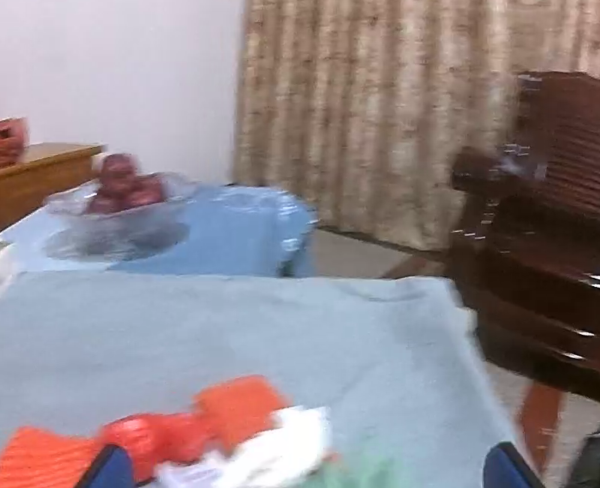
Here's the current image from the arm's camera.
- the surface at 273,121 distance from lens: 102.0 in
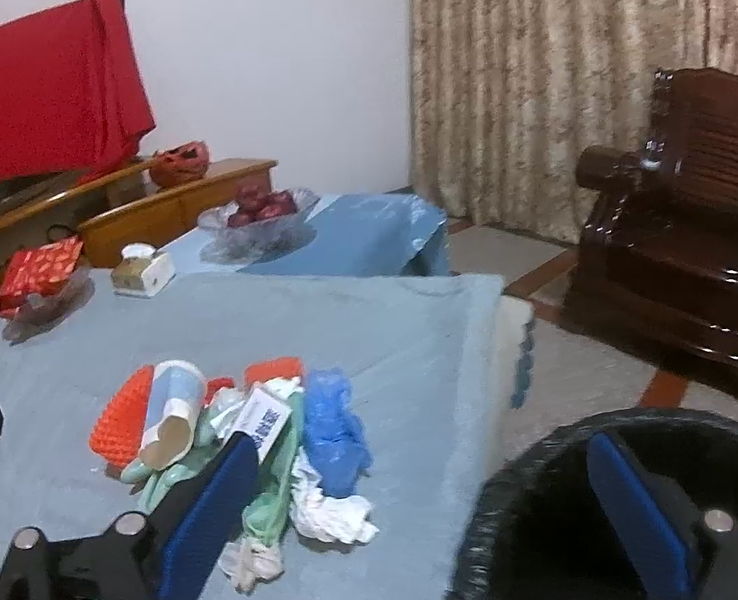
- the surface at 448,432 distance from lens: 13.7 in
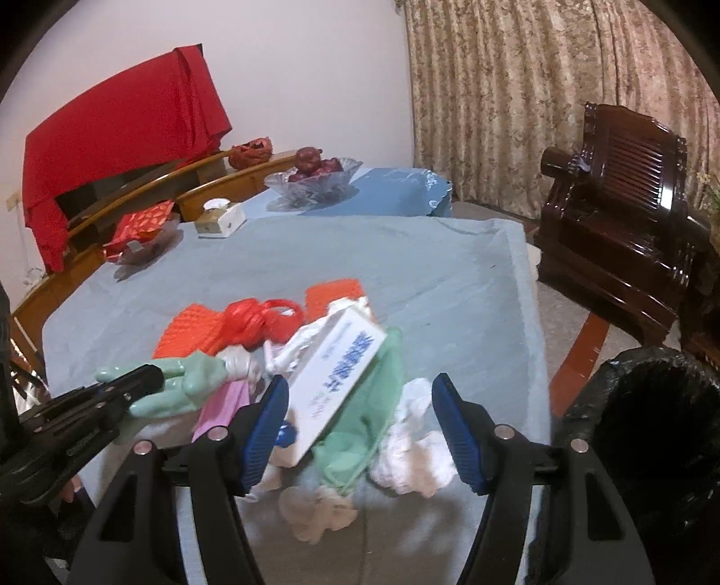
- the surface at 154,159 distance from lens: 37.0 in
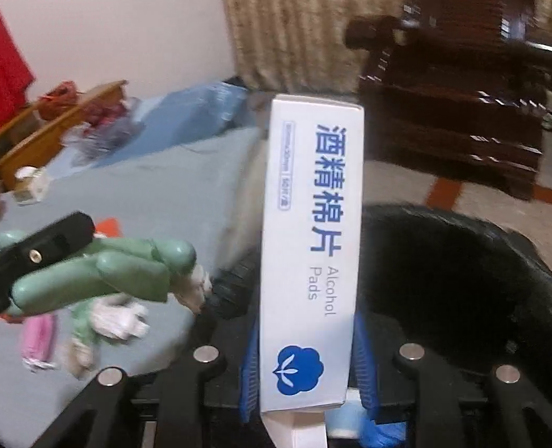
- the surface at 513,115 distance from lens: 33.6 in
